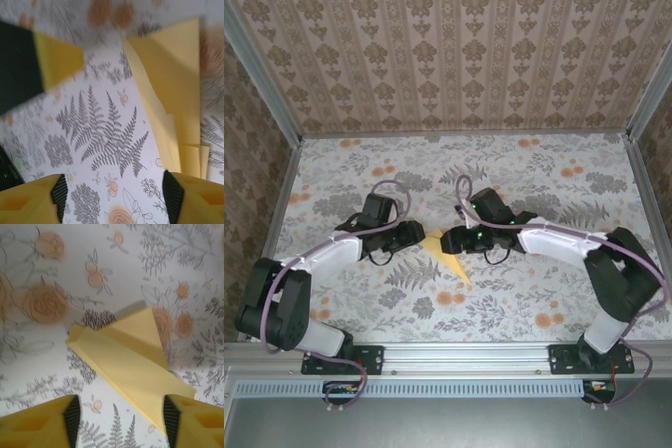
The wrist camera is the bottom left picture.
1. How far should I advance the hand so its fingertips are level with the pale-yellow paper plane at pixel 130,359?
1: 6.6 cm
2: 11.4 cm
1
